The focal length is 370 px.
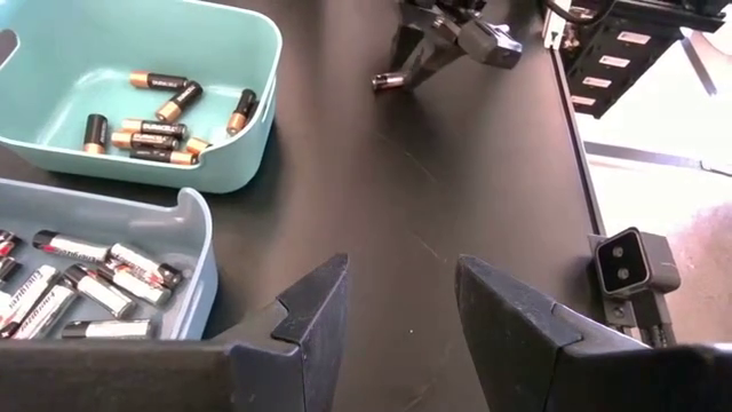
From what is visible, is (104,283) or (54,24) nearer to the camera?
(104,283)

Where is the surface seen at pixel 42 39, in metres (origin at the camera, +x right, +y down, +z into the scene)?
(-0.276, -0.144, 0.310)

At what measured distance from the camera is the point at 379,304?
0.291 m

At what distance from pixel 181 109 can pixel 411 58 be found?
0.228 m

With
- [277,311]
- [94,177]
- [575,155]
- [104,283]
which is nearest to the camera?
[277,311]

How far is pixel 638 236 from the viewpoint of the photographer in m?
0.280

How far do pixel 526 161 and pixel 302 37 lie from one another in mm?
299

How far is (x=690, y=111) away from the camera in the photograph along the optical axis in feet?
4.697

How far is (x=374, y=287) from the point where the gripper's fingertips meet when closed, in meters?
0.193

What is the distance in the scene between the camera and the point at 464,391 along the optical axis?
269 millimetres

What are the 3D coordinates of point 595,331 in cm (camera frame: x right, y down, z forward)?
(3.9, 2.1, 6.3)

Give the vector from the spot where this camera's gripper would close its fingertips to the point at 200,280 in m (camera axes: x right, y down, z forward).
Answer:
(-0.103, 0.020, 0.094)

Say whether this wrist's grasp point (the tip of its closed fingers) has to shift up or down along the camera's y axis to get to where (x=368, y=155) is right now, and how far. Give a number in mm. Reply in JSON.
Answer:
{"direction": "up", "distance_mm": 74}

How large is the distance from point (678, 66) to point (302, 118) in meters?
1.949

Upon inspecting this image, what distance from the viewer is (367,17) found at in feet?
1.570

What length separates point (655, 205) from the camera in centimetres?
114.3

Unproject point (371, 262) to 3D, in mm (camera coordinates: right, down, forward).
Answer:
(1, 43, 308)

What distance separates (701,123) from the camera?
4.605 feet

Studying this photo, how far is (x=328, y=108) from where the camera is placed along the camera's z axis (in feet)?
1.291

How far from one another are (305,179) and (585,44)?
670 mm

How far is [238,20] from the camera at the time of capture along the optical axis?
322 millimetres

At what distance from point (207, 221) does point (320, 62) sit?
0.932ft

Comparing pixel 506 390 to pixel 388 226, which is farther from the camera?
pixel 388 226

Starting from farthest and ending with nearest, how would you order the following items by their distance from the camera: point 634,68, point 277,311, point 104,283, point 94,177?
1. point 634,68
2. point 94,177
3. point 104,283
4. point 277,311

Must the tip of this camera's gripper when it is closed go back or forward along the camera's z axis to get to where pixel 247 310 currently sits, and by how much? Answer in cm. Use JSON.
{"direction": "forward", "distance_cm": 16.6}

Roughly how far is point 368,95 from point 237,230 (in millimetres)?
207

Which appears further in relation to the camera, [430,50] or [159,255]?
[430,50]
